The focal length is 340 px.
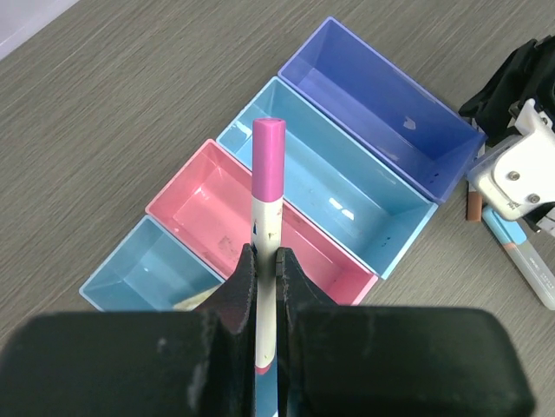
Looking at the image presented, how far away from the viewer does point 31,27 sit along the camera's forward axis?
33.5 cm

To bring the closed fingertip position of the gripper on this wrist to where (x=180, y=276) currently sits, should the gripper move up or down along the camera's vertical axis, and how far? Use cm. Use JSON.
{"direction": "down", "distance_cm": 4.3}

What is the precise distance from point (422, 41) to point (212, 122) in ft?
0.804

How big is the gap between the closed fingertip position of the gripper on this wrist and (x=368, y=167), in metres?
0.171

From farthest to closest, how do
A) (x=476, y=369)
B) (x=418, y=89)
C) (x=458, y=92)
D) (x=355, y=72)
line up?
(x=458, y=92)
(x=355, y=72)
(x=418, y=89)
(x=476, y=369)

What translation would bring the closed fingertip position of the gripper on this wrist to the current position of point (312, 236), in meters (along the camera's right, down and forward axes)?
(0.032, 0.004, 0.141)

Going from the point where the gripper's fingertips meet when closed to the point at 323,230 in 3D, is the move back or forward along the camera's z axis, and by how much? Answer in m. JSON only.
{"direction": "forward", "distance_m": 0.109}

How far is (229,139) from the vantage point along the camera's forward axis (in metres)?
0.283

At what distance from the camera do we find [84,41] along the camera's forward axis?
340 mm

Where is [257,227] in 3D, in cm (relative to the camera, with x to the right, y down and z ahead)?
(-0.8, 0.7, 13.5)

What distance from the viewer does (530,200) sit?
0.667 feet

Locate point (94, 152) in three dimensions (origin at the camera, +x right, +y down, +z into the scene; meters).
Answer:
(-0.178, -0.056, 0.326)

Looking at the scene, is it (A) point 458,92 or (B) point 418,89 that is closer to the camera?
(B) point 418,89

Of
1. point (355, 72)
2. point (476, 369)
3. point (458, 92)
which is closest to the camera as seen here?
point (476, 369)

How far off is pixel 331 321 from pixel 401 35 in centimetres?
40.8

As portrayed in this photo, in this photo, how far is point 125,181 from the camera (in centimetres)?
32.5

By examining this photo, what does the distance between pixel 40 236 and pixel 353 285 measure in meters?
0.286

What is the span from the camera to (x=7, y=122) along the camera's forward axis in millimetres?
324

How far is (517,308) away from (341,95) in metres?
0.278

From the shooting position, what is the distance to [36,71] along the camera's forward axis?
33.2 centimetres

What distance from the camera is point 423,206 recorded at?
0.901 ft

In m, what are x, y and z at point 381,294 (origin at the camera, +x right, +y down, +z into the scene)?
(0.099, 0.081, 0.329)

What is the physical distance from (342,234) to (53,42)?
0.345m

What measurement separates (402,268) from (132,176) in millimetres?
277

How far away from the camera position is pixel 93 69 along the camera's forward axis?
1.104 feet

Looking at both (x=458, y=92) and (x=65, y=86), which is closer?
(x=65, y=86)
